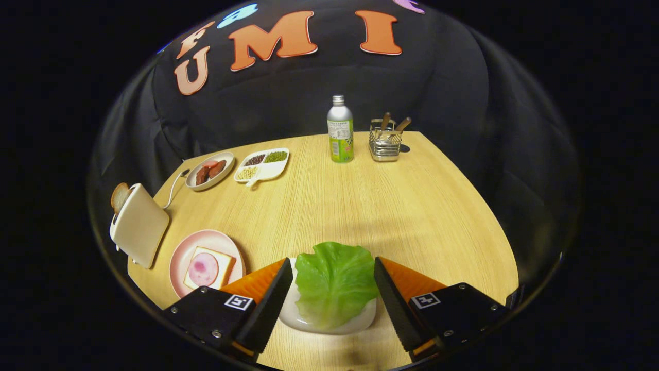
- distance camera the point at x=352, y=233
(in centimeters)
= 27.4
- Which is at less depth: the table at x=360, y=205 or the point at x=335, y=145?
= table at x=360, y=205
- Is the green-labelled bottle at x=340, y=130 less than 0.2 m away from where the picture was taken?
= no
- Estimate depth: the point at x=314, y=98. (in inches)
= 21.8
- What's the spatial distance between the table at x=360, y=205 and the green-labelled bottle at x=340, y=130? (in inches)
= 8.0
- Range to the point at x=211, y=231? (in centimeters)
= 25.1
